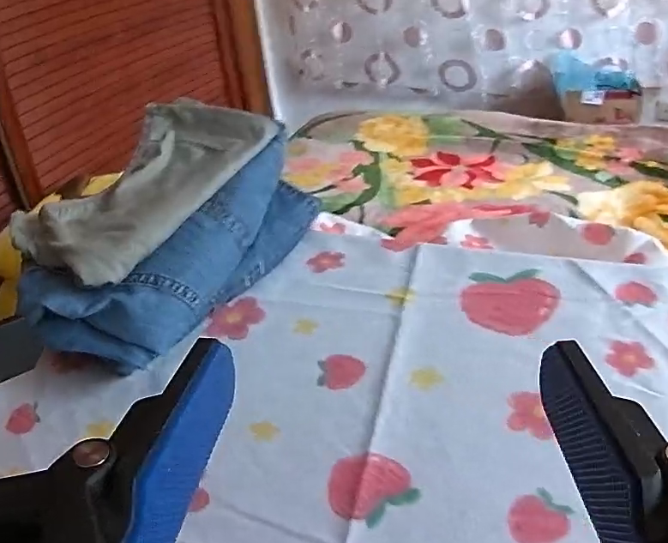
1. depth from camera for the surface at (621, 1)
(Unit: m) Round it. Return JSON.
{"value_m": 1.52}
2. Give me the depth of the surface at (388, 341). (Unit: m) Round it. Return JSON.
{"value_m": 0.42}
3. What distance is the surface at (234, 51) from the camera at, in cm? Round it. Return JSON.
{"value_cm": 134}
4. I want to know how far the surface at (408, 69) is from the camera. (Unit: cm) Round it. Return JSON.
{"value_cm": 204}
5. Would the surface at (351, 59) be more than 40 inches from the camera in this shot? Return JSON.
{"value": true}
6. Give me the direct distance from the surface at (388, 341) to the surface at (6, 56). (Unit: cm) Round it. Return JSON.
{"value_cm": 84}
